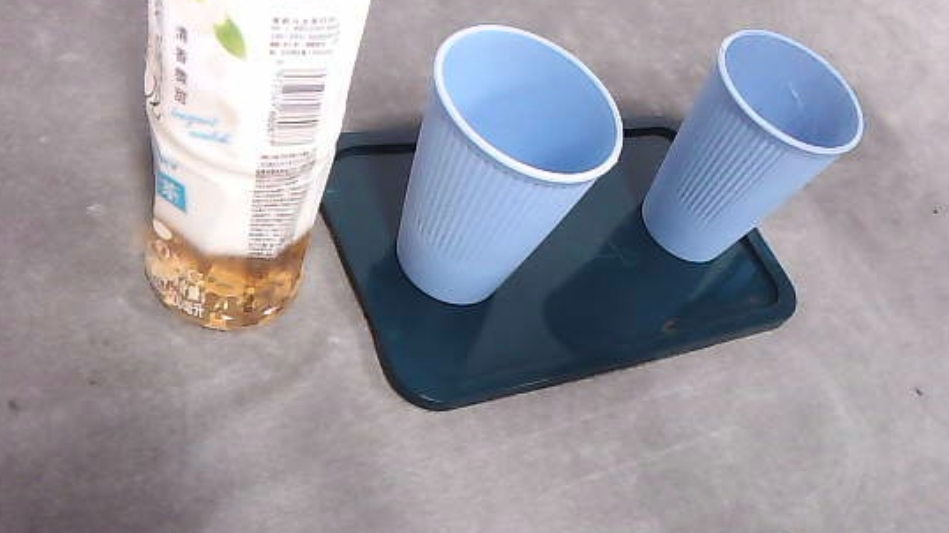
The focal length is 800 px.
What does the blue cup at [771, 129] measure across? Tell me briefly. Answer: 6.9 cm
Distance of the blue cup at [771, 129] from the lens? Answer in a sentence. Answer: That's 38.2 cm.
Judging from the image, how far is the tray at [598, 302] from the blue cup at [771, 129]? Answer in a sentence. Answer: They're about 11.9 cm apart.
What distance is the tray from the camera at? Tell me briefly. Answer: Depth: 43.1 cm.
